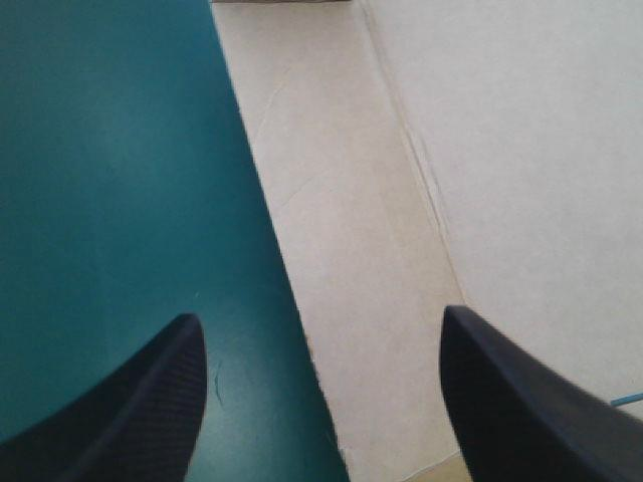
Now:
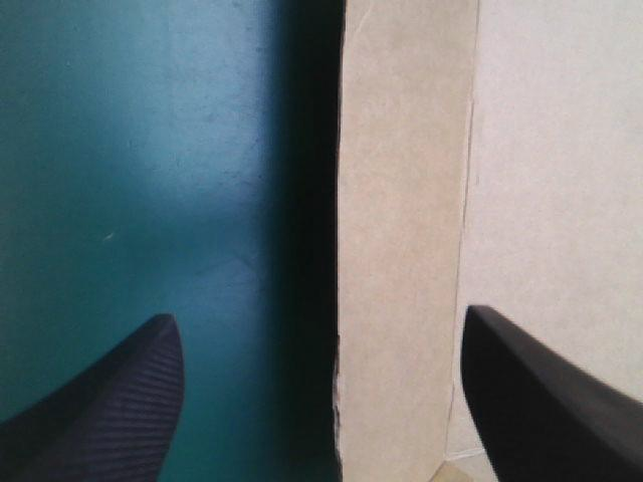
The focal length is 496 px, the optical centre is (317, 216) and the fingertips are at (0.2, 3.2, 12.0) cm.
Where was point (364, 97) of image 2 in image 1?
[277, 165]
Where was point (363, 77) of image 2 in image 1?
[272, 155]
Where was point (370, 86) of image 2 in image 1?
[281, 157]
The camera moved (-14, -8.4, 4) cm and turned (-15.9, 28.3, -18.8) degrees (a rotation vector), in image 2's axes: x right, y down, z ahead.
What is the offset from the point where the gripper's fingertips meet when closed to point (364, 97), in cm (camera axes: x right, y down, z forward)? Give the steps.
In image 1: (277, 165)
Lens distortion: small
With the camera's turn undone = (277, 165) rotated by (15.9, -28.3, 18.8) degrees = (37, -67)
Disparity in x = 37 - 364 = -327 px
Pixels from centre = 37 - 317 = -280 px
Depth = (focal length * move right - pixels from centre * move ahead) / disparity = (496 * (-14) - (-280) * 4) / (-327) = (-6944 - (-1120)) / (-327) = -5824 / (-327) = 17.8 cm
Right of the camera = (x - centre x) * depth / focal length = (364 - 317) * 17.8 / 496 = 1.7 cm
Down from the camera = (y - centre y) * depth / focal length = (97 - 216) * 17.8 / 496 = -4.3 cm
From the fingertips = (right, down, depth) - fingertips = (1.7, -4.3, 17.8) - (0.2, 3.2, 12.0) = (1.5, -7.5, 5.8) cm
Would the fingertips close on that exact spot? no
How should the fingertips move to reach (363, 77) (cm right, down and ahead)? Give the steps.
In image 1: (272, 155)
Lens distortion: small
With the camera's turn undone = (272, 155) rotated by (15.9, -28.3, 18.8) degrees = (33, -84)
Disparity in x = 33 - 363 = -330 px
Pixels from centre = 33 - 317 = -284 px
Depth = (focal length * move right - pixels from centre * move ahead) / disparity = (496 * (-14) - (-284) * 4) / (-330) = (-6944 - (-1136)) / (-330) = -5808 / (-330) = 17.6 cm
Right of the camera = (x - centre x) * depth / focal length = (363 - 317) * 17.6 / 496 = 1.6 cm
Down from the camera = (y - centre y) * depth / focal length = (77 - 216) * 17.6 / 496 = -4.9 cm
From the fingertips = (right, down, depth) - fingertips = (1.6, -4.9, 17.6) - (0.2, 3.2, 12.0) = (1.4, -8.1, 5.6) cm
Would the fingertips close on that exact spot? no
